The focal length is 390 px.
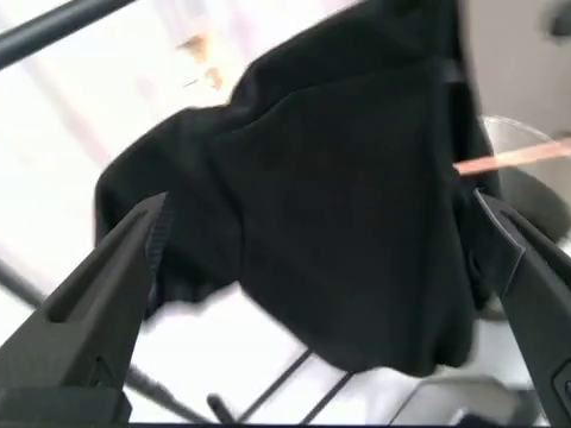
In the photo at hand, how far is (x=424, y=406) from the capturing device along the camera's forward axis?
858mm

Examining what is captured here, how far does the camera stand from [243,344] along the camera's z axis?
1353 mm

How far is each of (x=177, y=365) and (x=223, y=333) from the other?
0.187m

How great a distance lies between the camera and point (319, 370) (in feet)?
4.055

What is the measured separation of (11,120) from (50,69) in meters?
0.166

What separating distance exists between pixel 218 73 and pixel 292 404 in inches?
40.38

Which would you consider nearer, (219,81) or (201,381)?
(219,81)

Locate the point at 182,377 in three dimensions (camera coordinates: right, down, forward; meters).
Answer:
(-0.352, 0.561, 1.323)

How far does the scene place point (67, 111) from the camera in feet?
3.536

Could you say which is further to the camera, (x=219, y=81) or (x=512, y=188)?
(x=512, y=188)

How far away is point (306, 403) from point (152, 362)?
574 millimetres

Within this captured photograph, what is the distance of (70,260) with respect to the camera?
1315 mm

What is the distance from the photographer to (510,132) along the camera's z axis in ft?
3.424

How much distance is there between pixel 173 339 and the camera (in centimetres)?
141.9

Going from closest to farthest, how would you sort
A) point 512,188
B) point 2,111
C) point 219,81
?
1. point 219,81
2. point 2,111
3. point 512,188

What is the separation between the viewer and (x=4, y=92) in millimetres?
951

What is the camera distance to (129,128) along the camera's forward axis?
1.222 m

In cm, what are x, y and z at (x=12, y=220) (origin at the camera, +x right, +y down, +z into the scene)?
(-79.5, 1.9, 112.2)

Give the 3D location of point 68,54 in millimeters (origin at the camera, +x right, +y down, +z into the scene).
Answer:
(-569, -420, 1012)

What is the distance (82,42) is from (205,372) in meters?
1.071

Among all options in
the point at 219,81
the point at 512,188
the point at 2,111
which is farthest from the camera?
the point at 512,188

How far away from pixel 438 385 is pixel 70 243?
1176 millimetres

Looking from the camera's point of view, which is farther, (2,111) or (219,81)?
(2,111)
